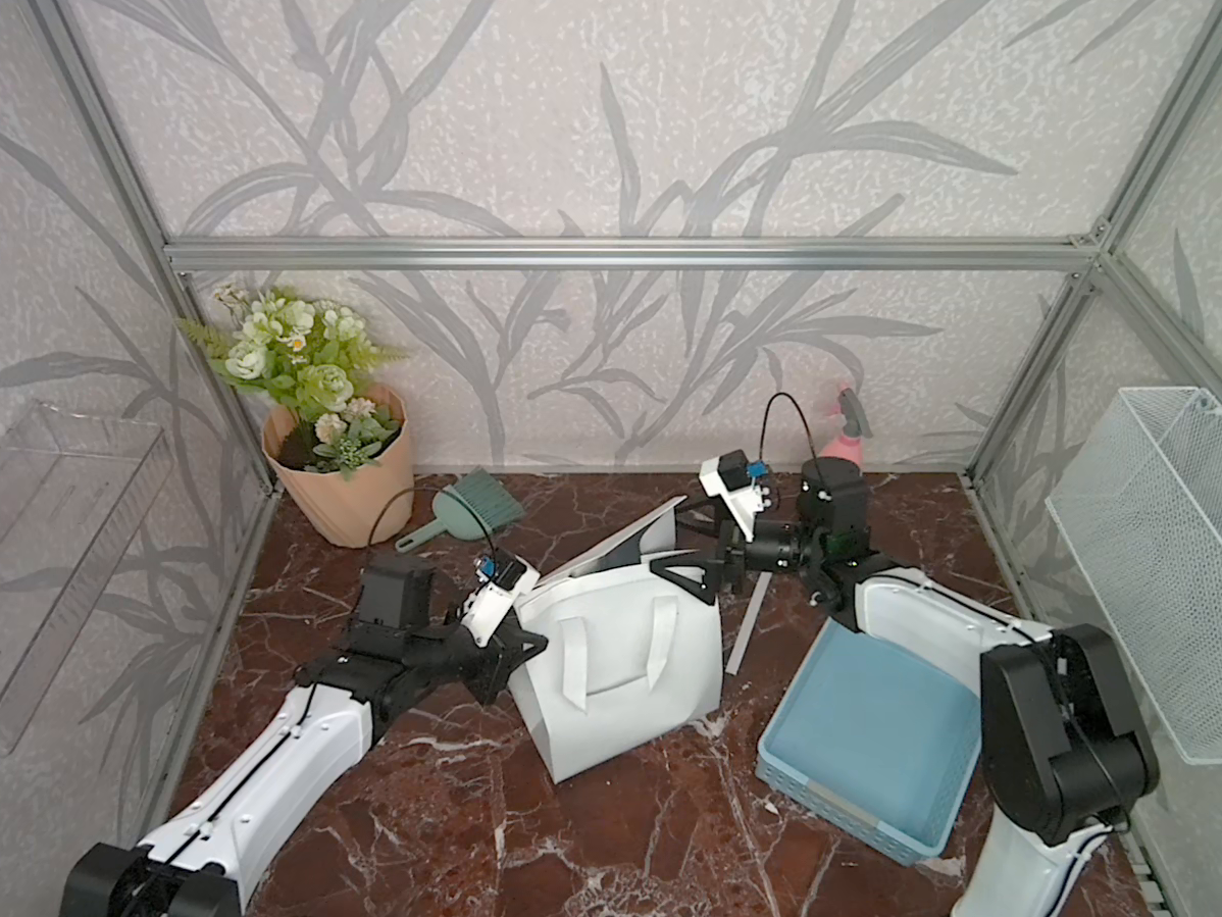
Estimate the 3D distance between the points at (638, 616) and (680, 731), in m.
0.204
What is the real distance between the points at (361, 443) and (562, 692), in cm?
44.8
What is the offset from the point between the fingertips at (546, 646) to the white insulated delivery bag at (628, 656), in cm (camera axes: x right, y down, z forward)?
9.2, 1.5, 2.5
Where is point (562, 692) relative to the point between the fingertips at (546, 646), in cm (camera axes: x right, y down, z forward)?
1.9, 4.6, -1.9
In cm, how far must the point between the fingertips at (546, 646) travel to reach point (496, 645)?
9.7
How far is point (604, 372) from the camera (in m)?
1.137
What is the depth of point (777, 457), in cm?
127.1
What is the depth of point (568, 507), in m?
1.190
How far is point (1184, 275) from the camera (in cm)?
85.5
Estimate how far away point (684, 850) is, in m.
0.855
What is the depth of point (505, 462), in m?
1.272
